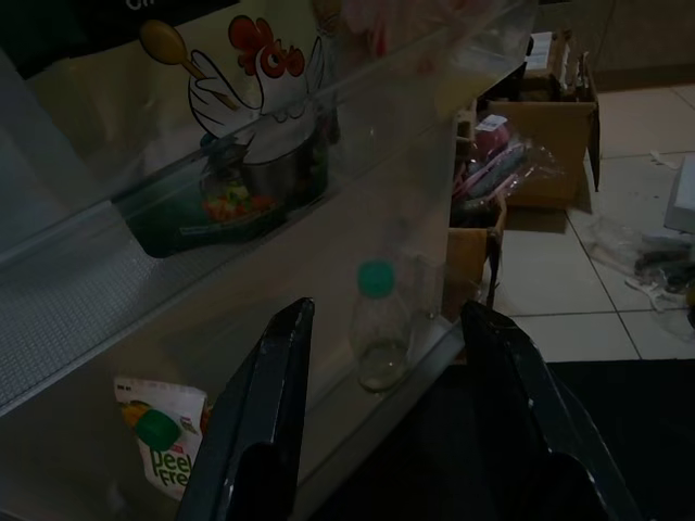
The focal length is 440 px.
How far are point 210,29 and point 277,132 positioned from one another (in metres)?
0.047

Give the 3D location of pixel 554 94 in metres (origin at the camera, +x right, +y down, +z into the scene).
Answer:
(0.488, -0.391, 1.046)

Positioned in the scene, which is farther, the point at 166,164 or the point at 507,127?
the point at 507,127

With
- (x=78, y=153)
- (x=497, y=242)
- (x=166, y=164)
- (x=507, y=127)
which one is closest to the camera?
(x=78, y=153)

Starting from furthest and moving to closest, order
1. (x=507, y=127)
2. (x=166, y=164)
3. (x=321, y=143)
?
1. (x=507, y=127)
2. (x=321, y=143)
3. (x=166, y=164)

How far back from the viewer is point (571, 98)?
41.02 inches

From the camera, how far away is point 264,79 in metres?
0.173

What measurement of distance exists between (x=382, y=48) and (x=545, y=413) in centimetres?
22.1

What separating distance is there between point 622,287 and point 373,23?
3.239ft

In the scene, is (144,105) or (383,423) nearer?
(144,105)

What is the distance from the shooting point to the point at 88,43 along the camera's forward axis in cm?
13.3

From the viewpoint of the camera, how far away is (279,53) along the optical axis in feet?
0.570

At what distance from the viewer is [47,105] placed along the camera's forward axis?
0.447 feet

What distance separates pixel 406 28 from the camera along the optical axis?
0.247m

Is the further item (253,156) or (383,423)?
(383,423)

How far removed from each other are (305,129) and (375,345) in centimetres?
26.6

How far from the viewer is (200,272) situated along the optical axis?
0.197 m

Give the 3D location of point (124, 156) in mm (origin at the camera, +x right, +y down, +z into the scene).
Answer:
(-84, -37, 162)

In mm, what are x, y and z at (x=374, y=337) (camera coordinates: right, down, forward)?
(22, 74, 411)

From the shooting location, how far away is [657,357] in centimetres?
87.1

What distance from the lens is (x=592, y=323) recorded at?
0.932 m

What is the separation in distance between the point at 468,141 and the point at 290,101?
621mm

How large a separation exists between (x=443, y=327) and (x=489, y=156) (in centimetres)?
40.5
